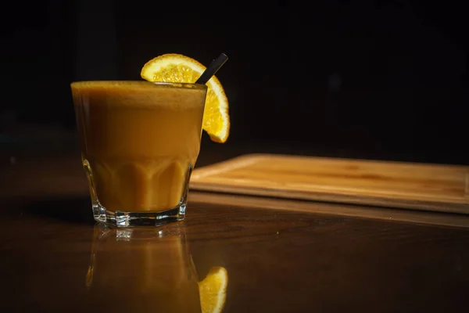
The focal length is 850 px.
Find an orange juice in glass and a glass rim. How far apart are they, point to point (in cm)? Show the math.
Orange juice in glass: at (138, 148), depth ≈ 53.1 cm
Glass rim: at (139, 83), depth ≈ 51.2 cm
Offset in the image plane ≈ 3.9 cm
Depth offset = 53.1 - 51.2 = 1.9 cm
Straight-line distance = √(offset in the image plane² + depth offset²) = √(3.9² + 1.9²) = 4.3 cm
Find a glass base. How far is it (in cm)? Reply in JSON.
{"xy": [138, 217], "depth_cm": 53.2}
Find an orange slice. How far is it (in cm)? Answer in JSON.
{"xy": [191, 75], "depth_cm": 59.2}
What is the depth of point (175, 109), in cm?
53.2
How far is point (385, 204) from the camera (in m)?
0.588
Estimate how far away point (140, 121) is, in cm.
52.4
